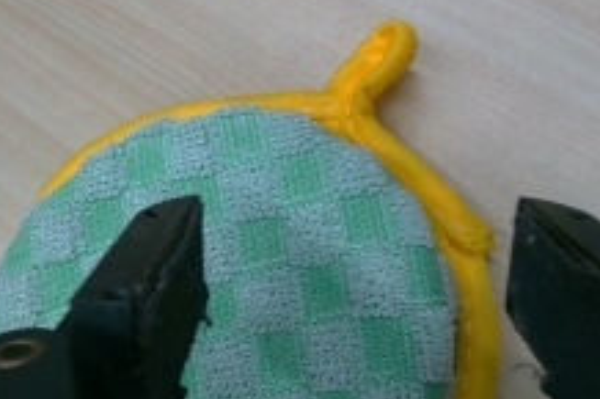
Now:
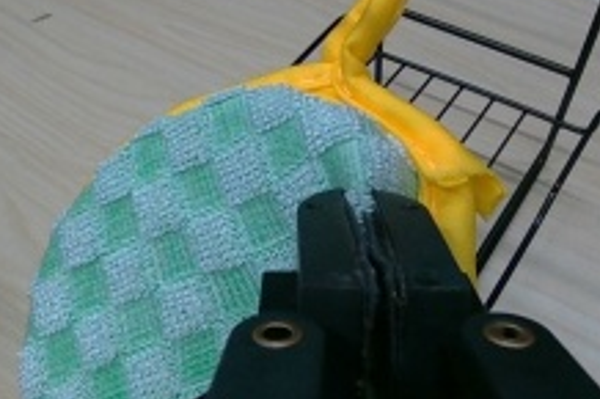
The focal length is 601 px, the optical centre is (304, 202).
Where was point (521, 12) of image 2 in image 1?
out of view
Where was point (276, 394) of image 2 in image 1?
on the gripper
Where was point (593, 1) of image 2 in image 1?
out of view
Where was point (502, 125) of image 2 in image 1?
out of view
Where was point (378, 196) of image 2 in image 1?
moved
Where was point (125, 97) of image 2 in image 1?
out of view
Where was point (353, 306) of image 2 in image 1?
on the gripper
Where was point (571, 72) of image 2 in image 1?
out of view
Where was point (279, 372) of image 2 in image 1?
on the gripper
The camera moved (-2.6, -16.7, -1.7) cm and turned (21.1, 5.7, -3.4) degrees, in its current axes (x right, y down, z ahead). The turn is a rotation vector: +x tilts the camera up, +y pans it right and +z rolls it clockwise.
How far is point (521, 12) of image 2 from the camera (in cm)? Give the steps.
Same point in image 1: out of view, so can't triangulate
Depth ≈ 40.5 cm
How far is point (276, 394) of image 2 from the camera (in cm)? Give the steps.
Same point in image 1: it moves with the camera, so can't triangulate
Depth ≈ 6.1 cm
